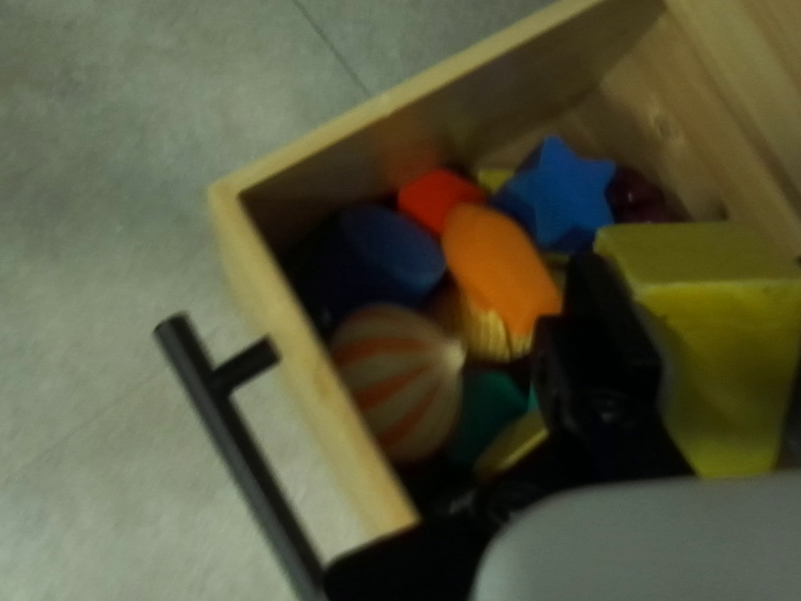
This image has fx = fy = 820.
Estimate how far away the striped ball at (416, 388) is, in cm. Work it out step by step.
True size ≈ 5.3 cm
Edges: (372, 306), (445, 443)
Size in pixels = √((445 - 372)² + (443 - 306)²) = 155 px
Distance = focal length × true size / size in pixels = 820 × 5.3 / 155 = 28.0 cm
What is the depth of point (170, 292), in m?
0.353
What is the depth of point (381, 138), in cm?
23.7
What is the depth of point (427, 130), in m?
0.257
